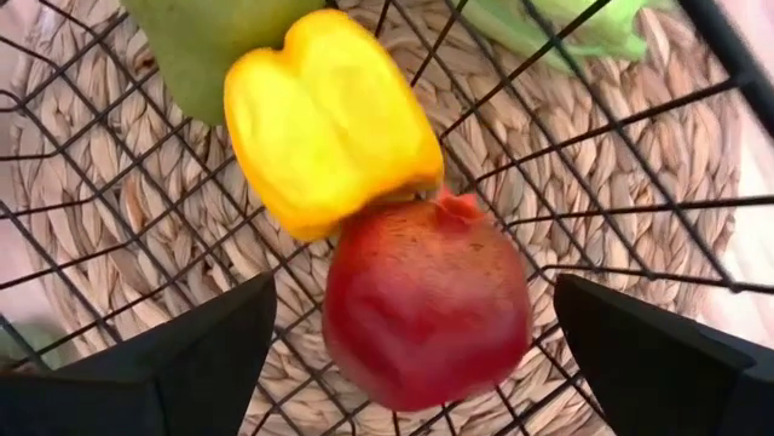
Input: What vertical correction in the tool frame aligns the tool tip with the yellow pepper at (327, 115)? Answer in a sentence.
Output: Move 4.4cm up.
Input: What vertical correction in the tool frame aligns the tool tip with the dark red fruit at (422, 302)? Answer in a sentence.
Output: Move 0.5cm down.
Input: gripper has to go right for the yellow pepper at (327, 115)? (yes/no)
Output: no
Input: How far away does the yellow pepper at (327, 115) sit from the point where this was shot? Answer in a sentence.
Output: Its depth is about 11.7cm.
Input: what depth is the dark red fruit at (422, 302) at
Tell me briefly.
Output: Close to 11.1cm.
